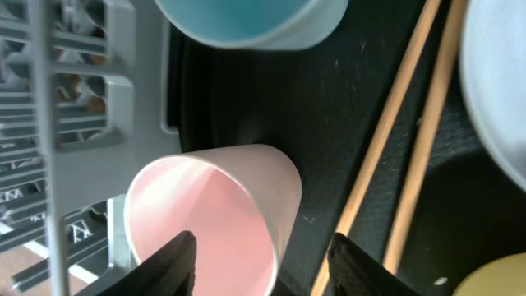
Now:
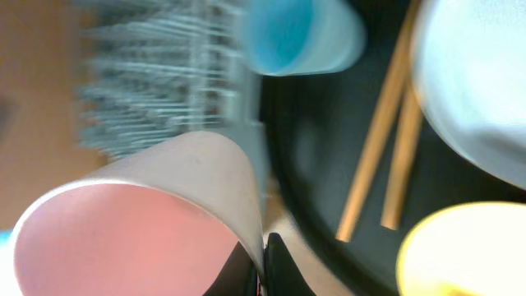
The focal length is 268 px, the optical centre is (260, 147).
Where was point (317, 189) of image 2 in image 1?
hidden
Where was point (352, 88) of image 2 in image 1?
[333, 79]
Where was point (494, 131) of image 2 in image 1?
out of view
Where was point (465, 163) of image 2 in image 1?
[503, 193]
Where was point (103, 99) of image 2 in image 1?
out of view
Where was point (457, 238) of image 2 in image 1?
out of view
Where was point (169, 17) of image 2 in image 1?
out of view
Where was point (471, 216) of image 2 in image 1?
out of view
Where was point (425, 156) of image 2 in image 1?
[444, 183]
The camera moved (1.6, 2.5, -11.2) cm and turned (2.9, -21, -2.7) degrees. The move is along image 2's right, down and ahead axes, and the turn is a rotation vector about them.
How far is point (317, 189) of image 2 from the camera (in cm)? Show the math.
In image 1: hidden, so can't triangulate
Estimated depth ≈ 28.6 cm
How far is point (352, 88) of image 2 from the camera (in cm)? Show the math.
In image 1: (333, 79)
Lens distortion: small
Corrected for the turn = (333, 79) rotated by (-2.9, 21, 2.7) degrees = (458, 88)
Parallax in x = 458 − 352 = 106 px
Pixels from centre = 458 − 260 = 198 px
Depth = (focal length × move right − pixels from centre × move ahead) / parallax = (268 × 1.6 − 198 × (-11.2)) / 106 = (428.8 − (-2217.6)) / 106 = 2646.4 / 106 = 25.0 cm
